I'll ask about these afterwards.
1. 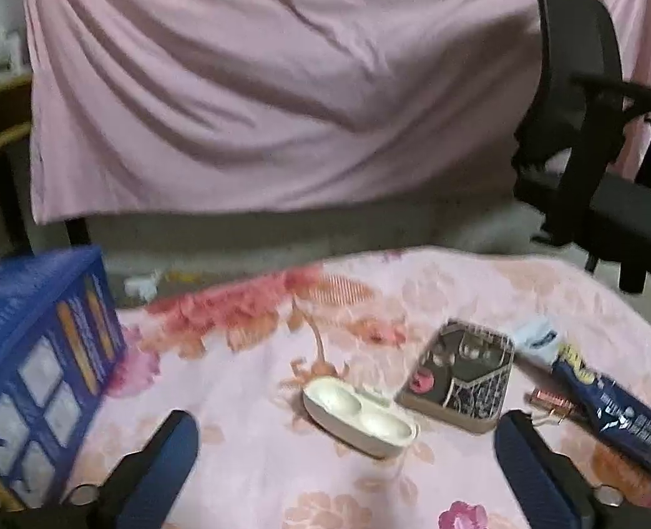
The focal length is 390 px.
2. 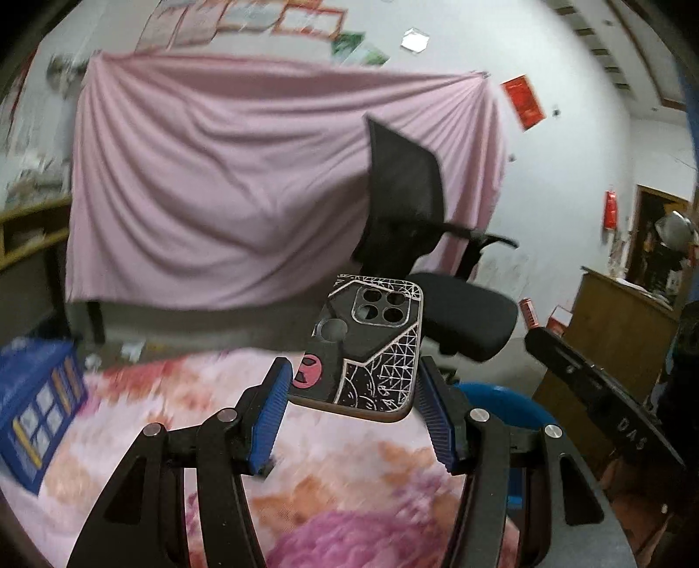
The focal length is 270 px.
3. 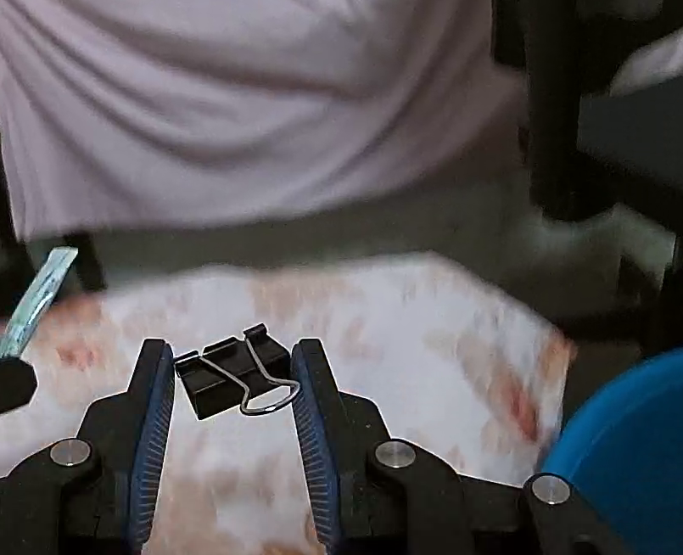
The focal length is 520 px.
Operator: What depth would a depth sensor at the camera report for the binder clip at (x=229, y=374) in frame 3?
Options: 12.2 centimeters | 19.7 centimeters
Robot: 12.2 centimeters
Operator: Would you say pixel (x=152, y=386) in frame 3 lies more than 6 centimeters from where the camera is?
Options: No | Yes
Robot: Yes
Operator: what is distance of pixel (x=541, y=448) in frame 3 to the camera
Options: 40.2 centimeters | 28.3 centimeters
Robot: 28.3 centimeters
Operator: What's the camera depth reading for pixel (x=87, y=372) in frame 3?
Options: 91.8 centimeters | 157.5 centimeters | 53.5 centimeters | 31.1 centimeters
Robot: 31.1 centimeters
